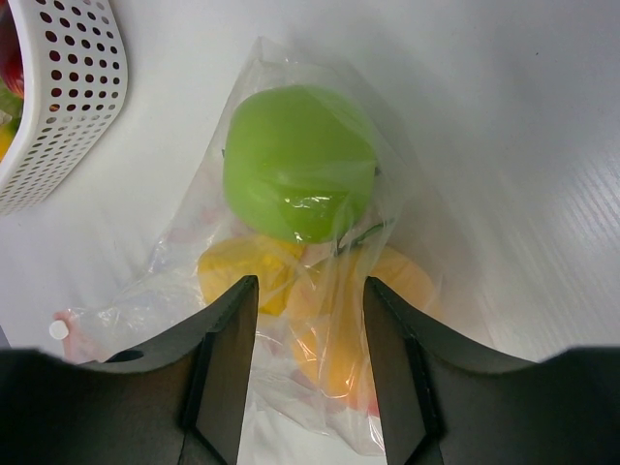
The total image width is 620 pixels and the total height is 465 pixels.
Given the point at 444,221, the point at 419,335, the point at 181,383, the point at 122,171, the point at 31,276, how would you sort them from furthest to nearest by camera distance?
the point at 31,276, the point at 122,171, the point at 444,221, the point at 419,335, the point at 181,383

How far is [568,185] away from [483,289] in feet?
0.212

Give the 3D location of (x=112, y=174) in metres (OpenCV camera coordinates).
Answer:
(-0.194, -0.060, 0.364)

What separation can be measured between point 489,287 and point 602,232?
5.6 cm

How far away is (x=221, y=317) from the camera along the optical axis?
0.101 m

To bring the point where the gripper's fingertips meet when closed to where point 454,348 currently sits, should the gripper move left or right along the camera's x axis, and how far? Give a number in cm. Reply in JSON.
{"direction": "right", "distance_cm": 3.1}

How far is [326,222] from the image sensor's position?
16.3cm

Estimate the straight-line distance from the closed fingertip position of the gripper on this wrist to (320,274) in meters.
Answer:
0.031

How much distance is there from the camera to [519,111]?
0.569 feet

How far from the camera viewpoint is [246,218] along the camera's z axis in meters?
0.176

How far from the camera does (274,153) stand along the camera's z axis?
0.523 ft

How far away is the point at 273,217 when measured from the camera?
16.5cm

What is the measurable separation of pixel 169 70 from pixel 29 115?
0.327 feet

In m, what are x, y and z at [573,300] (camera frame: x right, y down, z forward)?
(0.124, 0.031, 0.179)

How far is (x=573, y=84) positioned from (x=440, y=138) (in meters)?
0.059

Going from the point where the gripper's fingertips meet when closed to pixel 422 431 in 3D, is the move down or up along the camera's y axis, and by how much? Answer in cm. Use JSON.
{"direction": "down", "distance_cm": 1.7}

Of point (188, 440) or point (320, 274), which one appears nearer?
point (188, 440)

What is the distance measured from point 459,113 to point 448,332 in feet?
0.442

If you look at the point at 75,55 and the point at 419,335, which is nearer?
the point at 419,335

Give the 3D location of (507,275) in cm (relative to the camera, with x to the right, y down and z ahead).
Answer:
(9.9, 2.0, 19.3)

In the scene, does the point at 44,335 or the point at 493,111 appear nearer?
the point at 493,111

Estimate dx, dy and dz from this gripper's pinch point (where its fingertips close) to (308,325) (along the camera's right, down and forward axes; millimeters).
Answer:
(-1, 23, 31)

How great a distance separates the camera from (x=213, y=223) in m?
0.304

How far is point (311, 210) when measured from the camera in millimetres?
160

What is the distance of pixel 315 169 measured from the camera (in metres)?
0.158

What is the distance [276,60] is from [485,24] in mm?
122

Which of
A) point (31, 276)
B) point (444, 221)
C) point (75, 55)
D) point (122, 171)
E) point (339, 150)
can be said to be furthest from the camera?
point (31, 276)
